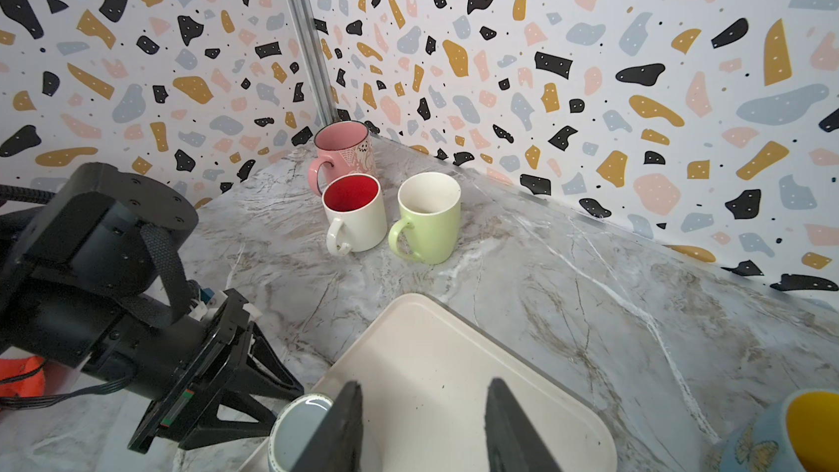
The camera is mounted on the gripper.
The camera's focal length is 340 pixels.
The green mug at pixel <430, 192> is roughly 8 cm across.
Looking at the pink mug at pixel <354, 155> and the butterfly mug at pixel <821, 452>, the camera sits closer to the butterfly mug.
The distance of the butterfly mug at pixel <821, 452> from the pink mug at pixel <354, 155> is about 54 cm.
